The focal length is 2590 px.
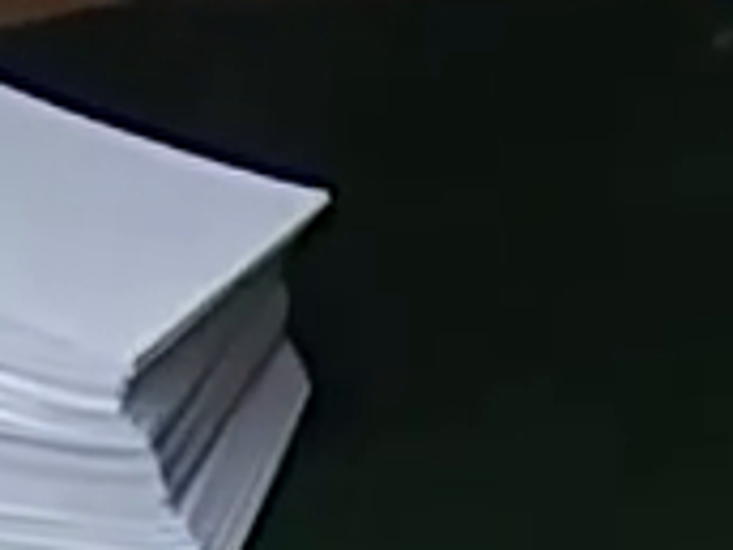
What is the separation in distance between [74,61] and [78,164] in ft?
0.62

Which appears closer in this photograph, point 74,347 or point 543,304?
point 74,347

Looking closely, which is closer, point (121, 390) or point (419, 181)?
point (121, 390)

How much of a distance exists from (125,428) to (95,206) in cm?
5.4

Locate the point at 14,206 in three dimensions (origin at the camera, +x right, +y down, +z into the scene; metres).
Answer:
(-0.075, -0.014, 0.562)

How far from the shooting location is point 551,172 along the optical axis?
0.77m

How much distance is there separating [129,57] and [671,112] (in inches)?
6.29

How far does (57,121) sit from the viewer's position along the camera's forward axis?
58.7cm

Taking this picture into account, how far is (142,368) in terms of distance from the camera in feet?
1.73

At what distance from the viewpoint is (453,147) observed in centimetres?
76.2

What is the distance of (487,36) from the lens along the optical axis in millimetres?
754

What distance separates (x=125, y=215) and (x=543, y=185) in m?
0.23

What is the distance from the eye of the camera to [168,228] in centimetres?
56.0

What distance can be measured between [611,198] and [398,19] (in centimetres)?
8.3

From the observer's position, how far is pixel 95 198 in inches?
22.38

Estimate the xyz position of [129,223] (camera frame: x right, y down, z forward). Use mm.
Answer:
(-50, -11, 562)

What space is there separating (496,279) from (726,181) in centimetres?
7.6

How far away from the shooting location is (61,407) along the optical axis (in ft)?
1.77

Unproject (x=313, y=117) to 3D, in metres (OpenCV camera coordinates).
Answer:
(-0.016, -0.046, 0.770)

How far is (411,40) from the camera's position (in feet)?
2.49
